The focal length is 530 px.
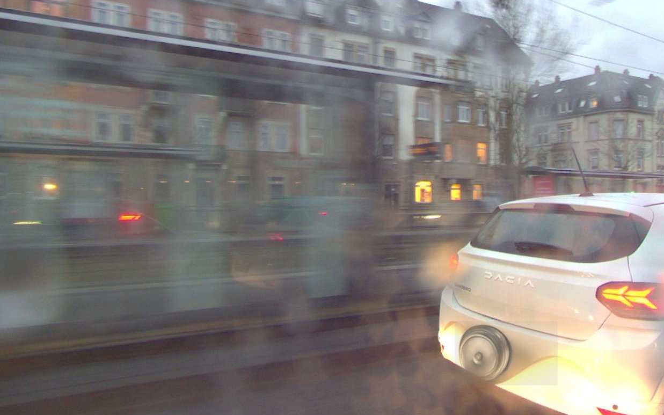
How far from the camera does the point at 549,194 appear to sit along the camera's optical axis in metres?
23.4

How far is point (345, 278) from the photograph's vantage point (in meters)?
5.88

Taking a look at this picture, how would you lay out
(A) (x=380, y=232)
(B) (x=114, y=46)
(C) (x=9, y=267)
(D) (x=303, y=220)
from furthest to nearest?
(A) (x=380, y=232)
(D) (x=303, y=220)
(B) (x=114, y=46)
(C) (x=9, y=267)

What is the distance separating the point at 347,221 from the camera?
20.0ft

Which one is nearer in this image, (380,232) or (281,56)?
(281,56)

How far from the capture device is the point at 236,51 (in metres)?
4.82

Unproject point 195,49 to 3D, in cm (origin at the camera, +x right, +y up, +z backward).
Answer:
(-120, 135, -467)

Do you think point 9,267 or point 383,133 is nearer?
point 9,267

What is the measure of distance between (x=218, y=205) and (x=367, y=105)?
2.02 metres

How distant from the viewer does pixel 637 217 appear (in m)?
2.86

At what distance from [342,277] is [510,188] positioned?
9.99ft

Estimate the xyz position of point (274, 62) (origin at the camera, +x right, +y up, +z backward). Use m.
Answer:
(-0.55, 1.33, -4.98)

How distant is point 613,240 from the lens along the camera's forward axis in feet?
8.81

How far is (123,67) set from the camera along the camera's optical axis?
4991 mm

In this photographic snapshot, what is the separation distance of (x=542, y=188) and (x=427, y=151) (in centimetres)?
758

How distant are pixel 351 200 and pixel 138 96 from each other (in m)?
2.59

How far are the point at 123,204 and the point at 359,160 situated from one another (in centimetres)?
257

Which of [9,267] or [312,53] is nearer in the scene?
[9,267]

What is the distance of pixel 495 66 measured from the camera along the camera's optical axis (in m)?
7.47

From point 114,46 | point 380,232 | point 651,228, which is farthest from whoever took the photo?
point 380,232

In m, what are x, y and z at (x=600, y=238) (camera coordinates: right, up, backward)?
(1.39, -0.15, -2.70)

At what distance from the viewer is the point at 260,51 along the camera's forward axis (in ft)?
16.1

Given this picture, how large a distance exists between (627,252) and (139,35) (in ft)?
12.9
